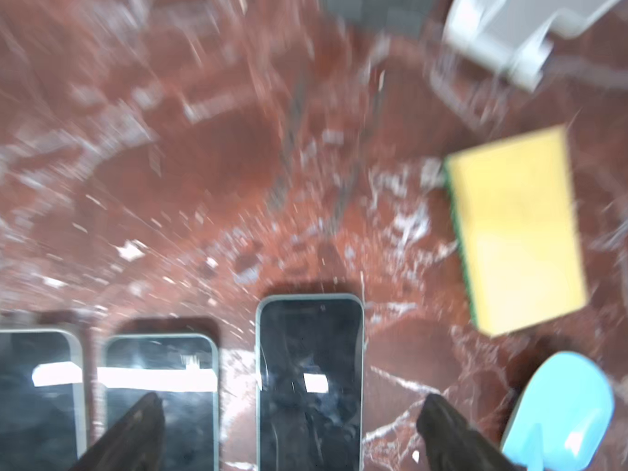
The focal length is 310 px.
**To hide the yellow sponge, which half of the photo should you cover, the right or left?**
right

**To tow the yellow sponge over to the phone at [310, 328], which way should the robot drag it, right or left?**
left

